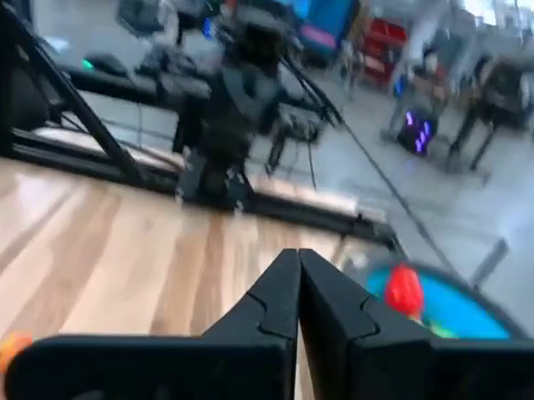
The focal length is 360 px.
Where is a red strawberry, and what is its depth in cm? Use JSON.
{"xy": [404, 291], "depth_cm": 41.4}
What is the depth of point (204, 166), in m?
0.645
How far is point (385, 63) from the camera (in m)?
4.514
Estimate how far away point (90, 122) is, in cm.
58.4
